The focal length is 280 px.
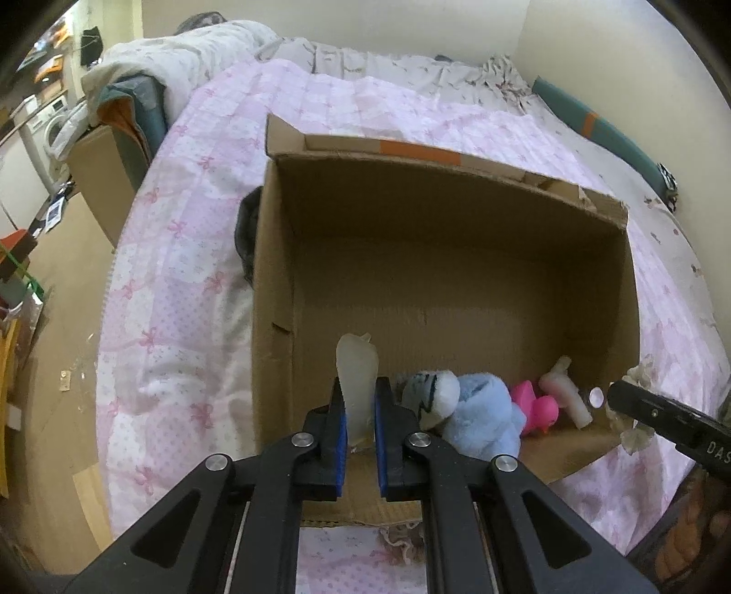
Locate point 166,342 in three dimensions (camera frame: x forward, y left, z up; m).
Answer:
(0.204, 0.172, -0.028)

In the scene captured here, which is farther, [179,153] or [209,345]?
[179,153]

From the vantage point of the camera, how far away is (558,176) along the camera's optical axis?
0.479 meters

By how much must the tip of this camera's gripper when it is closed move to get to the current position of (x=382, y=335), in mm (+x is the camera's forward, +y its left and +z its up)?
(89, -16, 15)

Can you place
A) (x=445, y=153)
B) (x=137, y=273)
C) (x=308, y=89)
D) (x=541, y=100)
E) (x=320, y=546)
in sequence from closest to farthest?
(x=320, y=546), (x=137, y=273), (x=445, y=153), (x=308, y=89), (x=541, y=100)

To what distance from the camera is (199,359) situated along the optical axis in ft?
0.702

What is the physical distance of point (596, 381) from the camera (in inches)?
7.58

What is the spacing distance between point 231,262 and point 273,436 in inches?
7.83

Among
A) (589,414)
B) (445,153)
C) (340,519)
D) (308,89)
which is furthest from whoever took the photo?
(308,89)

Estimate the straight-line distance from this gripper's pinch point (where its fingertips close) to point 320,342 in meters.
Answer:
0.089

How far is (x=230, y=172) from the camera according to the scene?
0.318 m

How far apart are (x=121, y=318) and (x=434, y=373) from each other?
312 mm

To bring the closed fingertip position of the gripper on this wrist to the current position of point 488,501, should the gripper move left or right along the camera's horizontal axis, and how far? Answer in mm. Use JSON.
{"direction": "right", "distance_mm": 34}

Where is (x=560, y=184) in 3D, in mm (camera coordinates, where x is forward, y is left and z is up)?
(239, -227, 144)

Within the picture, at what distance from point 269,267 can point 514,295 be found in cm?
22.0

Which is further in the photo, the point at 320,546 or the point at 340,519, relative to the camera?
the point at 320,546

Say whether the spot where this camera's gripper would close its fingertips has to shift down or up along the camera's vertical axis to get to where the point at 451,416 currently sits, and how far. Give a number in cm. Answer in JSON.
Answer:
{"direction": "down", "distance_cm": 3.2}

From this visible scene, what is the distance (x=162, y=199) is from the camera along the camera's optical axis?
10.59 inches

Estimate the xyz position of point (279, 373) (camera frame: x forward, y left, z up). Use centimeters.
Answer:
(15.6, 4.8, -3.6)

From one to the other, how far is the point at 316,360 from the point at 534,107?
4.638 ft

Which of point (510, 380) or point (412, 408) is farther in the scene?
point (510, 380)

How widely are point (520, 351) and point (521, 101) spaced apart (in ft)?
4.355

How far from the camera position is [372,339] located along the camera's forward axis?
218 mm

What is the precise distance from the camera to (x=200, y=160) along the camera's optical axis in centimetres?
30.2

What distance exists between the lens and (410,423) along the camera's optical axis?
0.281 ft

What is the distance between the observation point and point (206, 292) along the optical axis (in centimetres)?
24.3

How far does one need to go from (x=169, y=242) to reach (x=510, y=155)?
643mm
